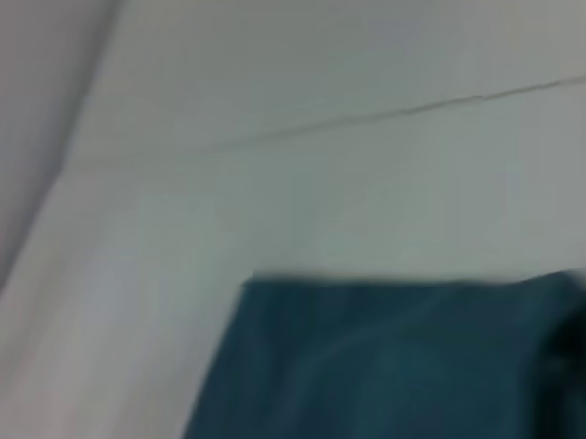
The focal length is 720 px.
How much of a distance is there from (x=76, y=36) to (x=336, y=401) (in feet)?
2.431

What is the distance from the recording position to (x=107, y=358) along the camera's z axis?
0.624m

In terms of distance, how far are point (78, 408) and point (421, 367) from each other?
352 mm

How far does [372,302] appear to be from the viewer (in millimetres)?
442

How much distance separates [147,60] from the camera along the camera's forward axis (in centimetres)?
82.4

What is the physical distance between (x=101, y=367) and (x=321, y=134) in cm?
27.8

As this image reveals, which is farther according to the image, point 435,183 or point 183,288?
point 183,288

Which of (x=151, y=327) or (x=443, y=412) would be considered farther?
(x=151, y=327)

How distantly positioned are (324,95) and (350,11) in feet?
0.253

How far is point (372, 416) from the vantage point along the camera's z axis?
0.399m

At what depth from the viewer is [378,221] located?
1.554 feet

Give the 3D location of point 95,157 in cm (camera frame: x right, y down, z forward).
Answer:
(-22.0, -6.9, 81.5)

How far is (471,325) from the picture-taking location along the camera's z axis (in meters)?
0.383

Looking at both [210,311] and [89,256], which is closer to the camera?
[210,311]

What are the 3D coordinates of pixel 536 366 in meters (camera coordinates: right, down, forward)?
(0.117, 0.071, 0.348)

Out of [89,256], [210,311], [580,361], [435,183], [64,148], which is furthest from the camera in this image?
[64,148]

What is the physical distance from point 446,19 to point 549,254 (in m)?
0.206

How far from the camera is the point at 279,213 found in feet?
1.796

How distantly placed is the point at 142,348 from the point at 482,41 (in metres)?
0.352

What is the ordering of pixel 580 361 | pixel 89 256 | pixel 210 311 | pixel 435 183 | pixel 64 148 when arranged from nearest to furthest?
pixel 580 361, pixel 435 183, pixel 210 311, pixel 89 256, pixel 64 148

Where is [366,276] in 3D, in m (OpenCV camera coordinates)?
(0.047, 0.037, 0.461)

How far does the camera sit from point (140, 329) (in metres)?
0.608

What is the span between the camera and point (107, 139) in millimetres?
812
